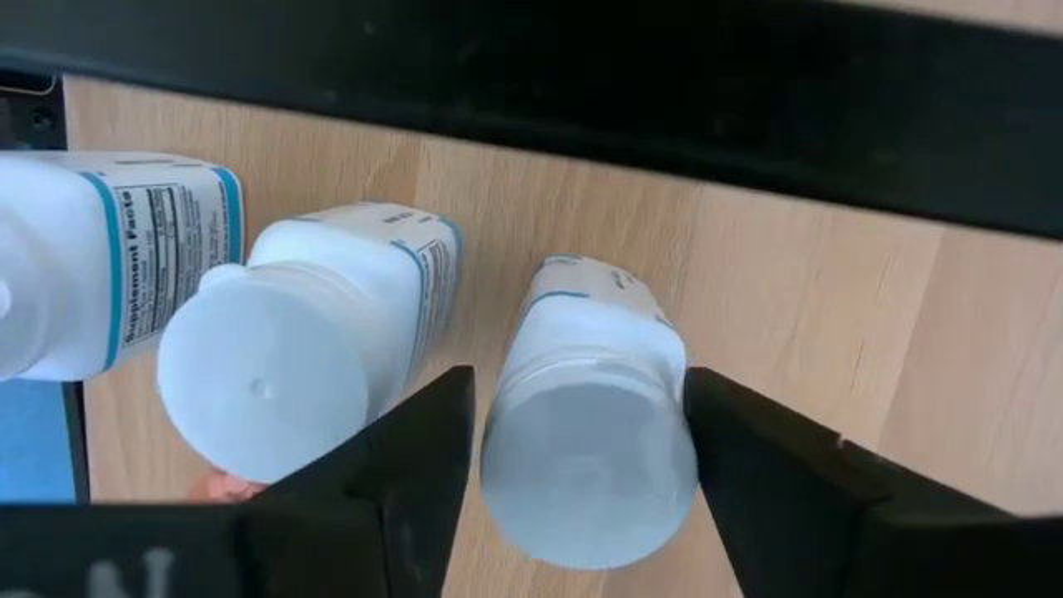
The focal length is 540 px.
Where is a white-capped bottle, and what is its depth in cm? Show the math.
Position in the image: (590, 439)
Edges: (497, 388), (694, 449)
Apparent span = √((694 - 497)² + (449 - 388)²) = 206 px
Real span ≈ 3.6 cm
Distance = focal length × real span / apparent span = 540 × 3.6 / 206 = 9.4 cm
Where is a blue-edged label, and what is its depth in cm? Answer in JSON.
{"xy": [117, 256], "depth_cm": 12.2}
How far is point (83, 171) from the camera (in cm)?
12.3
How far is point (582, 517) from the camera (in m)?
0.09
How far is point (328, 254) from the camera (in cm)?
10.8
